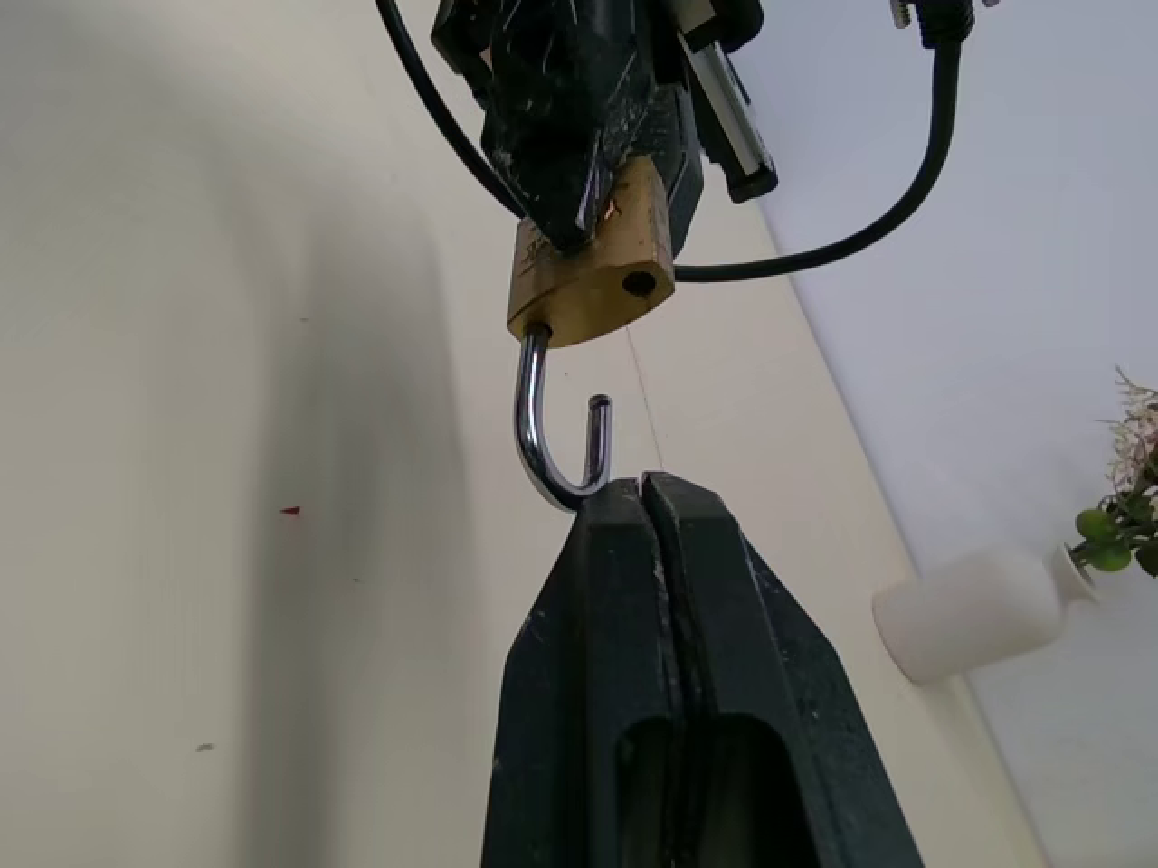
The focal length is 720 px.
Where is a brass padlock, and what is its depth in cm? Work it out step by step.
Pixel: (585, 293)
Endpoints: (509, 309), (668, 219)
Size in the image = √((668 - 509)² + (309 - 219)²) = 183 px
Physical size ≈ 3.2 cm
Depth = focal length · physical size / size in the image = 720 · 3.2 / 183 = 12.6 cm
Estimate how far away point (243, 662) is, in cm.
18.2
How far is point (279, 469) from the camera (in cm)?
21.9
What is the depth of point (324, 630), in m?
0.20
